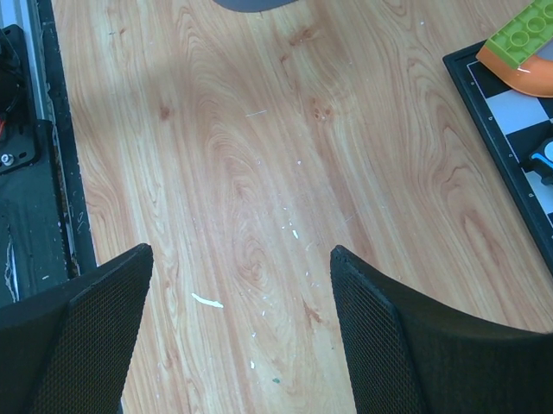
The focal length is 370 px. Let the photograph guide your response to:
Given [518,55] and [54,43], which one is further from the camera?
[54,43]

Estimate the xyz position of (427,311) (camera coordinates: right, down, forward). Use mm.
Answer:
(33, 23, 84)

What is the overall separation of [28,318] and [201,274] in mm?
294

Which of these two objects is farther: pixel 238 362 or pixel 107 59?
pixel 107 59

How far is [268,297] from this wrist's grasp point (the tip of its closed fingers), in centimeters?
20.9

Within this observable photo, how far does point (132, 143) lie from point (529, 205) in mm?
381

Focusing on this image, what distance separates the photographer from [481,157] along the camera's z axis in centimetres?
33.8

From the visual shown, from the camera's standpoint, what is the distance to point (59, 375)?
77 mm

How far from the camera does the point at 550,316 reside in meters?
0.305

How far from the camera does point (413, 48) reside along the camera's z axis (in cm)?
36.9

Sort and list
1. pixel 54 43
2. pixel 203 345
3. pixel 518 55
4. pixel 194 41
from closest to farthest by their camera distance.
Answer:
pixel 518 55
pixel 203 345
pixel 194 41
pixel 54 43

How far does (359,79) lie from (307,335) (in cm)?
25.1

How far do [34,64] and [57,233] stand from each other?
22.4cm

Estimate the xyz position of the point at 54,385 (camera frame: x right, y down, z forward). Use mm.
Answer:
(-47, 38, 76)

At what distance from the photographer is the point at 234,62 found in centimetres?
40.2

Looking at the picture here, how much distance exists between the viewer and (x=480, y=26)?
0.361 meters

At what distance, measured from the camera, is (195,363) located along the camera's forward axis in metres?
0.346

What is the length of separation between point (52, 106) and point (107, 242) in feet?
0.640

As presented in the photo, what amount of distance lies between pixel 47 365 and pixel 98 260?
0.344 meters

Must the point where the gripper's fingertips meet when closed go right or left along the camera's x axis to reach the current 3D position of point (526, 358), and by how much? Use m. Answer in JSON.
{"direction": "right", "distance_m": 0.046}

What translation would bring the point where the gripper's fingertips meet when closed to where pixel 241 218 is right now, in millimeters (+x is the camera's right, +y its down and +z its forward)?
(-20, -7, 217)

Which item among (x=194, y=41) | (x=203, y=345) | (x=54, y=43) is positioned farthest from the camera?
(x=54, y=43)

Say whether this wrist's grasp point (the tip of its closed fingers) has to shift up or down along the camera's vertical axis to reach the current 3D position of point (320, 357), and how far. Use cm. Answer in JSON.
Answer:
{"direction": "down", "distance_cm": 11.4}

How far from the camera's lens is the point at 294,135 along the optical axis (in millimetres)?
373

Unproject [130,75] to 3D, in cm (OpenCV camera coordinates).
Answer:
(-17.2, -15.4, 42.3)

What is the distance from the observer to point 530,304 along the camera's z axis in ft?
1.015

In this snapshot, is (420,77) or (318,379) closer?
(318,379)
